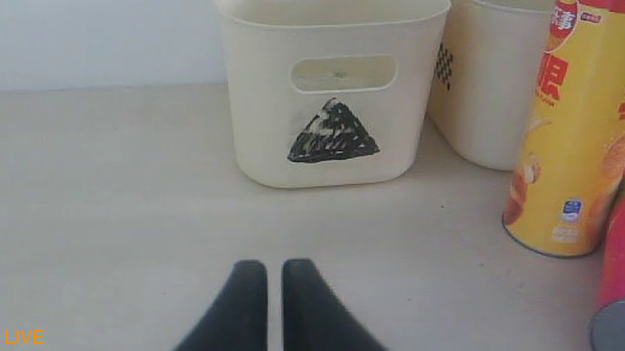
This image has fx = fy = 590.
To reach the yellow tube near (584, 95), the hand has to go right.
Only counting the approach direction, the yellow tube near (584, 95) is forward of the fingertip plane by 0.24 m.
